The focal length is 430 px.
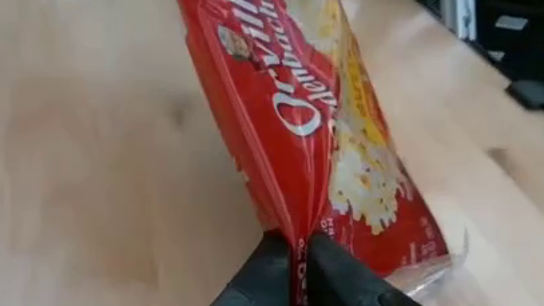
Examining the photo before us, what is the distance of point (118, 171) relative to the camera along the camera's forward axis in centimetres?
15.9

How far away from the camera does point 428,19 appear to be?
1.307 ft

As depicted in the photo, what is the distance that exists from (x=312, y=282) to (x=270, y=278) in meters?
0.01

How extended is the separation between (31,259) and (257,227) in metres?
0.07

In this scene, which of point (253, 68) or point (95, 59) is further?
point (95, 59)

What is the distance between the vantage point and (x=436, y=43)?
1.167 feet

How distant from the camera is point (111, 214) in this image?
0.471ft

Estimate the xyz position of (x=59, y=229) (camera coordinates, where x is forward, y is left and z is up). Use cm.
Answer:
(13.3, 6.8, -2.4)

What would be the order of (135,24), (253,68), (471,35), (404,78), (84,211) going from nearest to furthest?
(253,68)
(84,211)
(135,24)
(404,78)
(471,35)

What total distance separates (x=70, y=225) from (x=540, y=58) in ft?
1.88

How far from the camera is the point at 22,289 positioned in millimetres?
115

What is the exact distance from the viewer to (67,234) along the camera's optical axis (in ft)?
0.44

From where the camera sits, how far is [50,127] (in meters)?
0.17

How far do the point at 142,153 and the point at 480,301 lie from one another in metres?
0.14

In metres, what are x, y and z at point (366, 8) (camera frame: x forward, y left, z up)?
(0.377, -0.079, 0.121)

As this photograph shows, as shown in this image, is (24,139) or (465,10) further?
(465,10)

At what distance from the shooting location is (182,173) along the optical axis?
16.8cm
